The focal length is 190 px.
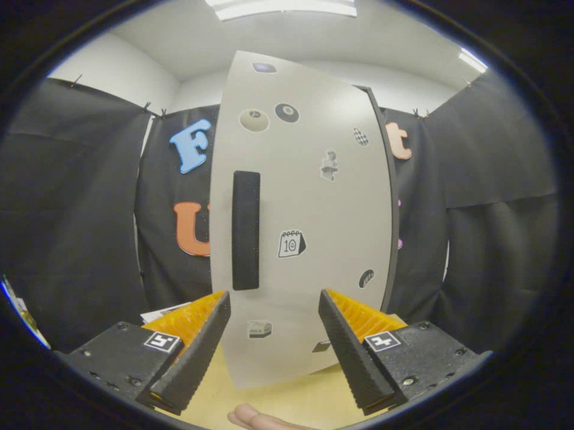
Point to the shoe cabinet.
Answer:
(387, 197)

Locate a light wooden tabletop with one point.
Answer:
(294, 400)

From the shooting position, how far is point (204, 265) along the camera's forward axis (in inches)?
33.20

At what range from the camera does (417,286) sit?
84.0 centimetres

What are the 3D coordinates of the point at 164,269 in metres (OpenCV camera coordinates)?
(-0.643, 0.334, 0.828)

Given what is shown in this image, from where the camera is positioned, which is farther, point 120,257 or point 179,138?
point 179,138

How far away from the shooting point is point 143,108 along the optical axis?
80.0 centimetres

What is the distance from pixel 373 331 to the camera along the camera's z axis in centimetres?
8.5

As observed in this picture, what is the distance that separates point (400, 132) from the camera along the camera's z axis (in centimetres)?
90.1

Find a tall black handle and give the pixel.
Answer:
[246, 230]

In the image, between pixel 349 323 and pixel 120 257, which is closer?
pixel 349 323

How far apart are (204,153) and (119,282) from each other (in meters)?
0.94

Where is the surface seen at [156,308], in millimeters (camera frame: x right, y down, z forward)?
(-748, 634, 797)

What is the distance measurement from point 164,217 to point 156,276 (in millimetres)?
388

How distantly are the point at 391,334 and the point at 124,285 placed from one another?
1148 millimetres

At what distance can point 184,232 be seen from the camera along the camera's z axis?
2.823 feet

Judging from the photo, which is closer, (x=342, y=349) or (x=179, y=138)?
(x=342, y=349)

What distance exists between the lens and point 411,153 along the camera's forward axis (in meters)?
0.89

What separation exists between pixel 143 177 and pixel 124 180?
0.14 m

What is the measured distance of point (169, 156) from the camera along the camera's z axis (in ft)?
3.01
